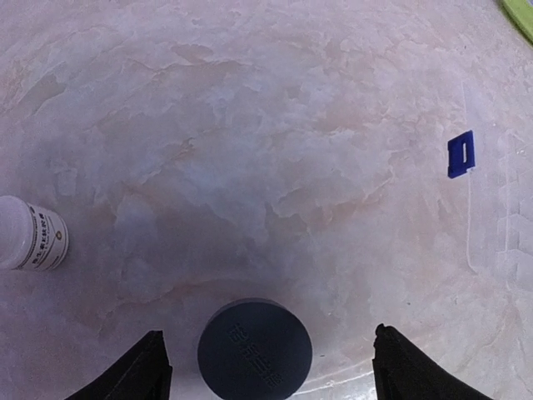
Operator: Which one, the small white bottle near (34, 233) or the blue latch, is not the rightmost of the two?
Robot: the small white bottle
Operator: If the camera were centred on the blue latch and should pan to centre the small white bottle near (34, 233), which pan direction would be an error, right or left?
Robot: right
